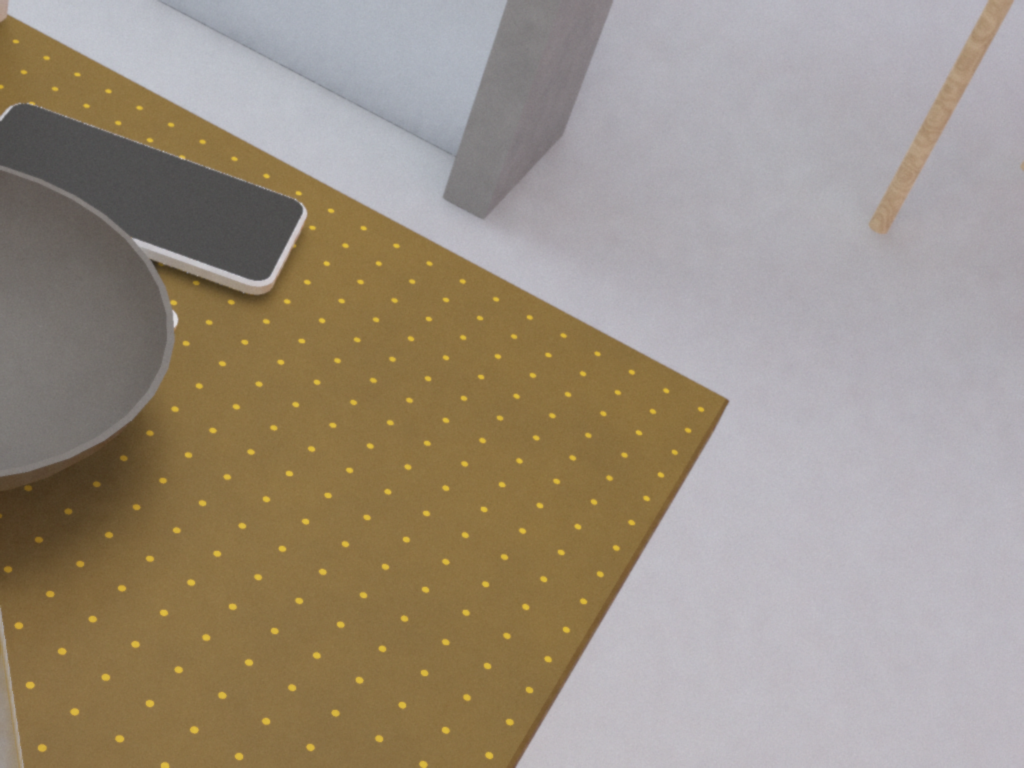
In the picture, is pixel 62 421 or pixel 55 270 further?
pixel 55 270

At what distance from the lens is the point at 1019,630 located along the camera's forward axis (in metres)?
1.841

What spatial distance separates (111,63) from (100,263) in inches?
56.27

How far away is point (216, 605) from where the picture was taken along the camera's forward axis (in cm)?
68.5

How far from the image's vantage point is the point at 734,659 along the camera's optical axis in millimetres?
1692

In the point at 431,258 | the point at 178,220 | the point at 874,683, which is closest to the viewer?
the point at 178,220

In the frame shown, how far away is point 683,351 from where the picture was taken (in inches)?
79.67

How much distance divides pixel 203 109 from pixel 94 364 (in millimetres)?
1411

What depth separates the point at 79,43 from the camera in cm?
212.2

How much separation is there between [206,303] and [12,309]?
93mm

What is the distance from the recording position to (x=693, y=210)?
224.5cm

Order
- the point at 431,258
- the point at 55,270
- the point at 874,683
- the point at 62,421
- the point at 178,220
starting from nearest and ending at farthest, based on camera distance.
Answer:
the point at 62,421 < the point at 55,270 < the point at 178,220 < the point at 431,258 < the point at 874,683

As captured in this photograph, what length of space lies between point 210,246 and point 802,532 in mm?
1146

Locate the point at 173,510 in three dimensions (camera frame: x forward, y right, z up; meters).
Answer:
(0.714, -0.138, -0.052)

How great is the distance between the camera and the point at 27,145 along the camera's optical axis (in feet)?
2.756

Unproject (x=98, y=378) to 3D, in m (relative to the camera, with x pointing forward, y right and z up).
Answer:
(0.730, -0.173, 0.002)

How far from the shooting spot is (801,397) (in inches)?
79.72

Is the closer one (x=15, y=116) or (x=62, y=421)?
(x=62, y=421)

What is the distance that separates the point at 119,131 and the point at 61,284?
154 mm

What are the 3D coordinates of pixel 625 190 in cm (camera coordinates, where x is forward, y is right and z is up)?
(223.4, 14.5, 24.7)

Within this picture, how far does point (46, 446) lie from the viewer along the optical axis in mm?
701

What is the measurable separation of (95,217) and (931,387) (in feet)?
5.002
